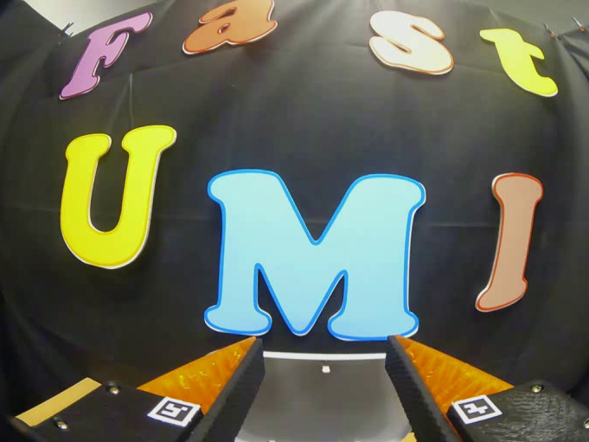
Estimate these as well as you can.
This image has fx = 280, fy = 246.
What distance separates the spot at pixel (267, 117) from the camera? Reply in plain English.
It's about 0.418 m away.
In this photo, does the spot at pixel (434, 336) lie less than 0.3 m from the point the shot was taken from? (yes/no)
No.
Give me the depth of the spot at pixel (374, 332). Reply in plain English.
Its depth is about 0.377 m.
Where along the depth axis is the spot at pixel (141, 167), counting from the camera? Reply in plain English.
Somewhere near 0.431 m.
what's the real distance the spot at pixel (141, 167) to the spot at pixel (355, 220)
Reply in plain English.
approx 0.380 m
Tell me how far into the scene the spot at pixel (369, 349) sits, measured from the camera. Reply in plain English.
The spot at pixel (369, 349) sits about 0.391 m away.
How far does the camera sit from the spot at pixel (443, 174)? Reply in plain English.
Around 0.386 m.
